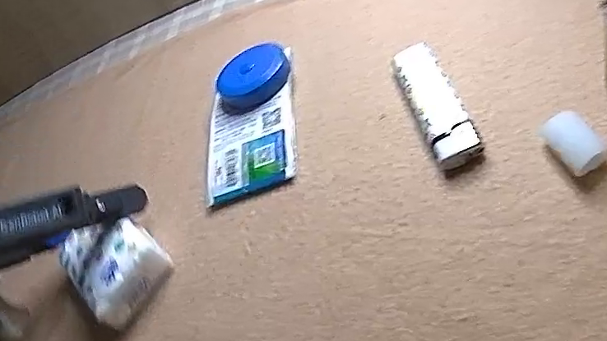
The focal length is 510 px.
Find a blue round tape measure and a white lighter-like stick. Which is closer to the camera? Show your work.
Blue round tape measure: at (254, 76), depth ≈ 30.0 cm
White lighter-like stick: at (437, 117), depth ≈ 24.6 cm
Depths: 24.6 < 30.0
Answer: white lighter-like stick
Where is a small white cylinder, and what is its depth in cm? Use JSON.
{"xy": [575, 143], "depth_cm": 20.8}
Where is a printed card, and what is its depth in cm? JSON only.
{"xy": [252, 149], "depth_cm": 29.1}
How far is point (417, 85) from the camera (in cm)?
26.0
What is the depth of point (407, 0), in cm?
30.7
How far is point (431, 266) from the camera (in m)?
0.226
